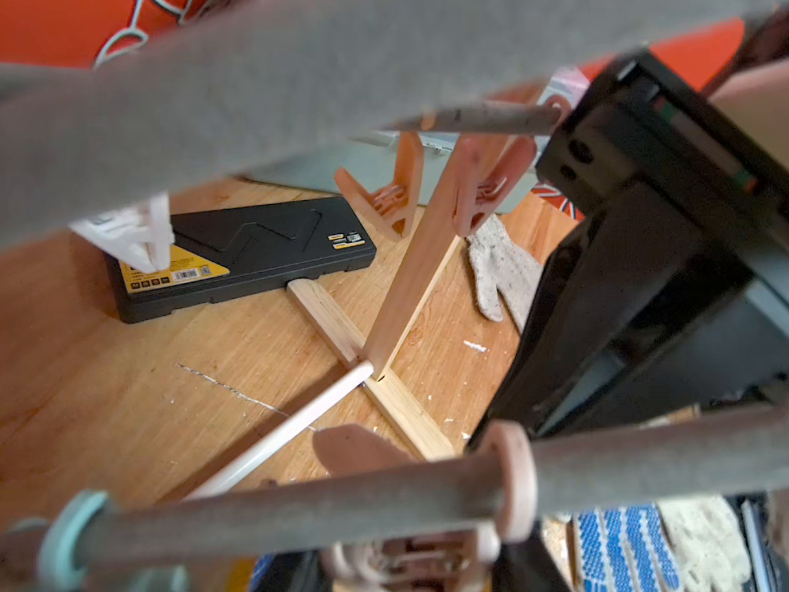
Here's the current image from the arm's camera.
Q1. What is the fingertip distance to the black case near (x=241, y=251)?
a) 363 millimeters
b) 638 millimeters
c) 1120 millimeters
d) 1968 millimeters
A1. a

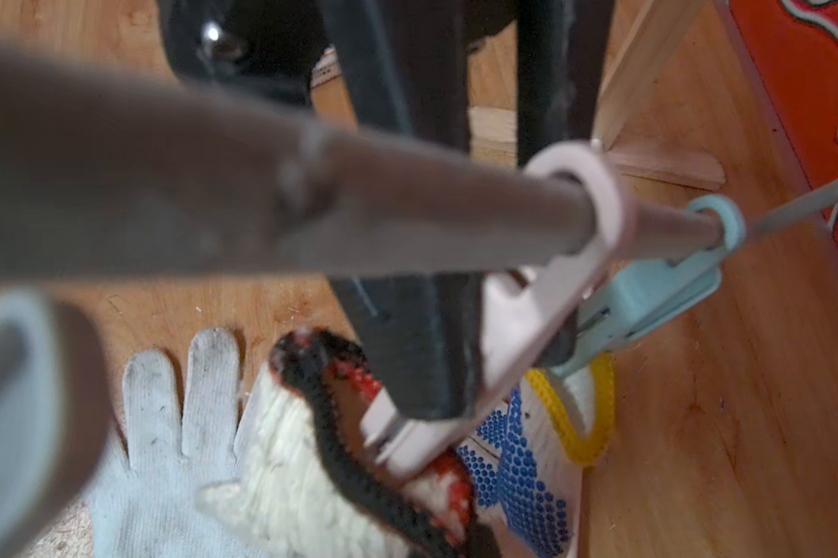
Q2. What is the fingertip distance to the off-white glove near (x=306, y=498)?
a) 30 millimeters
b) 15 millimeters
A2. a

